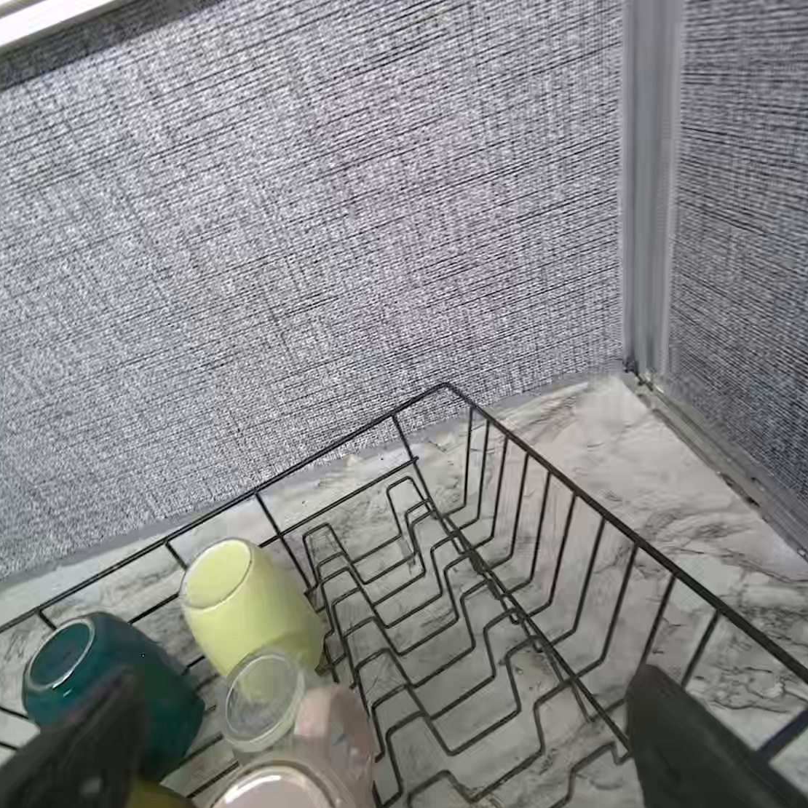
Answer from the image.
From the camera's spot, on which side of the teal mug at (97, 644) should I tell someone to look for the light green mug at (248, 611), left or right? -> right
Would a left-to-right scan of this photo reach the teal mug at (97, 644) before the light green mug at (248, 611)? -> yes
